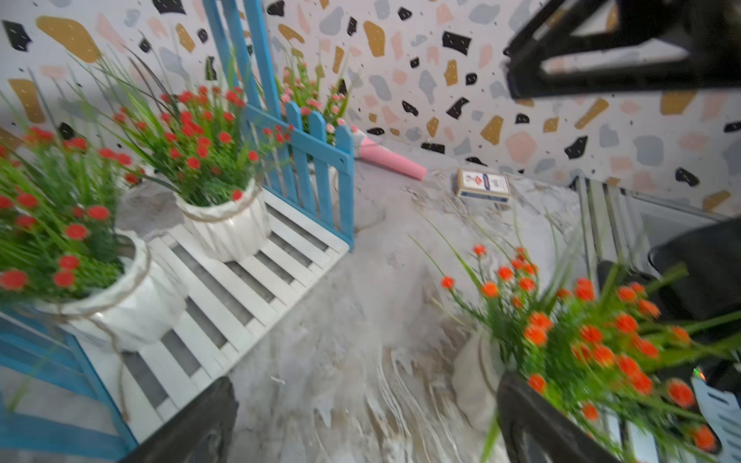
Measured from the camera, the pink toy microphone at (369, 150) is 49 centimetres away.
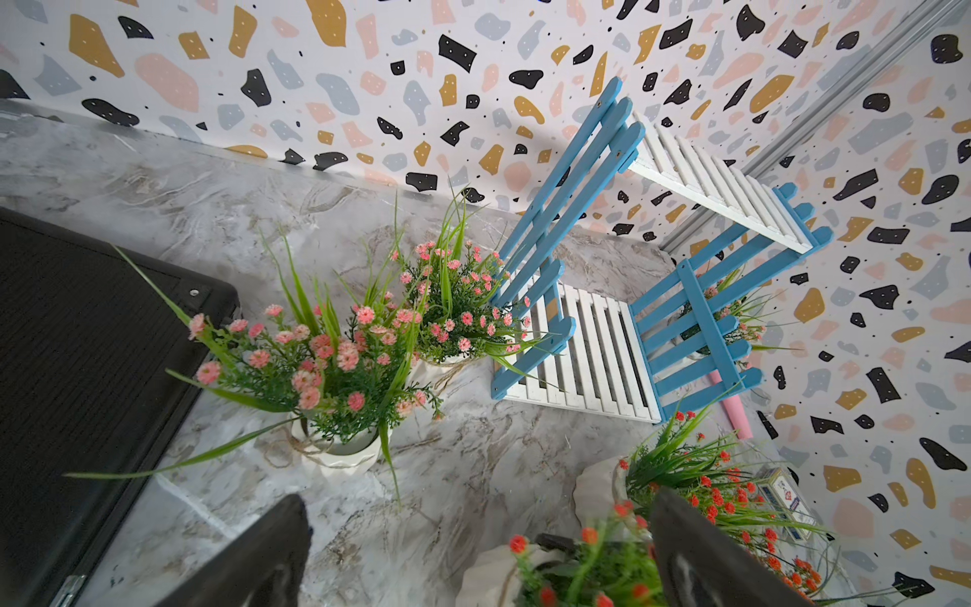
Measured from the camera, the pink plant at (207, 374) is 17 centimetres away.
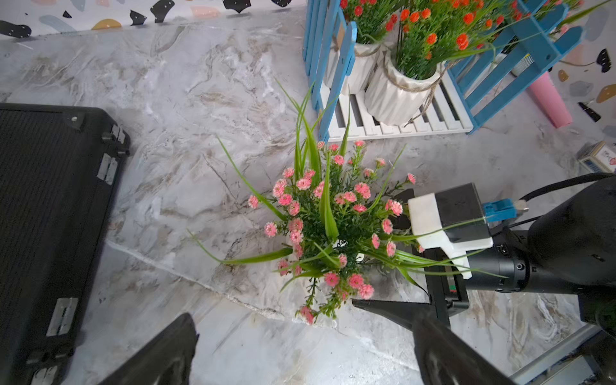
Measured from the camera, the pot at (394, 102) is 32 centimetres away.
